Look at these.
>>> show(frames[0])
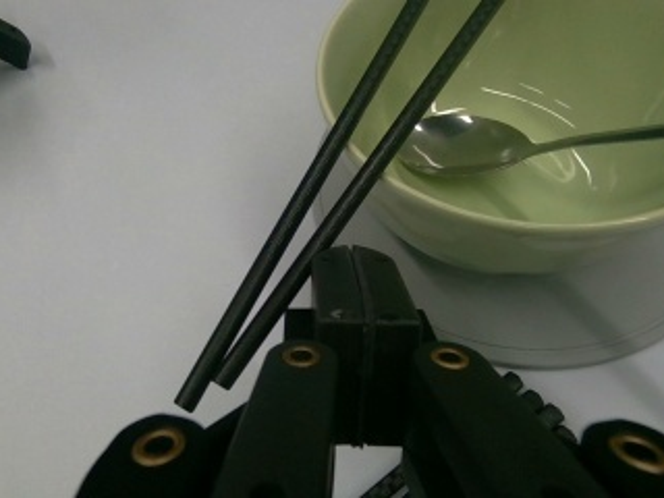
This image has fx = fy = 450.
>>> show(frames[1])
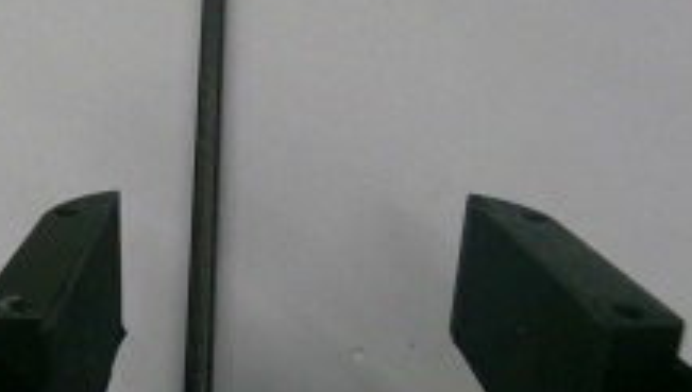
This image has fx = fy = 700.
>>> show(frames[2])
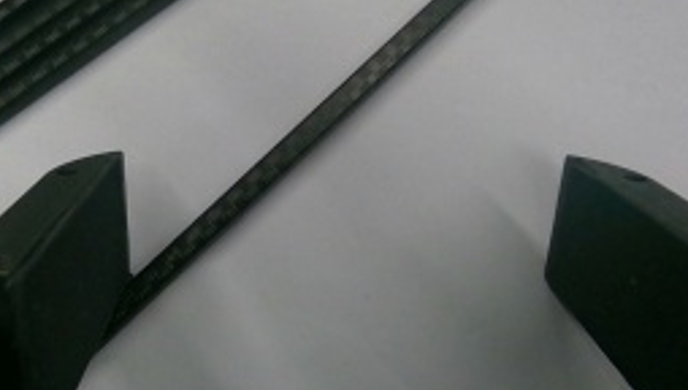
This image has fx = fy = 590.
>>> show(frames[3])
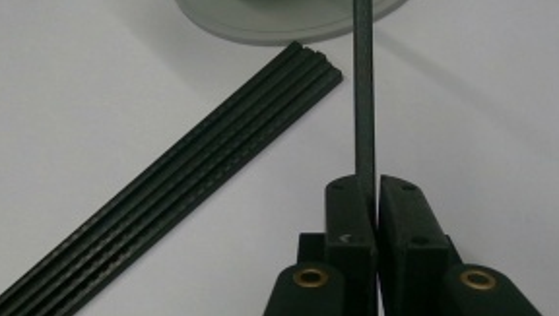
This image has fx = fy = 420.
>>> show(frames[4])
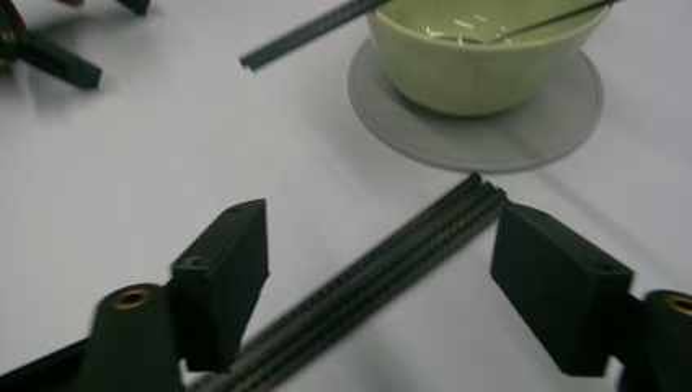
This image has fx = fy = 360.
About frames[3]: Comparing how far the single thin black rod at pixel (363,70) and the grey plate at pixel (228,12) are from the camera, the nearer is the single thin black rod.
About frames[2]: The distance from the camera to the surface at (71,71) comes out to 113mm.
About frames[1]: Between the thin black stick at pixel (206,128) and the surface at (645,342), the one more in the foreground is the surface at (645,342).
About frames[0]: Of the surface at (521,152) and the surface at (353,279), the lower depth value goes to the surface at (353,279).
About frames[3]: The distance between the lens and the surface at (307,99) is 194mm.
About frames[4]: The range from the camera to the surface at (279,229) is 185mm.
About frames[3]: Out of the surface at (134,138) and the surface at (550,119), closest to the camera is the surface at (550,119).
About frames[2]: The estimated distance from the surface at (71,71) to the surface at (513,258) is 93mm.
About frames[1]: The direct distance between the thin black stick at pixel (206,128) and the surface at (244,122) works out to 9mm.
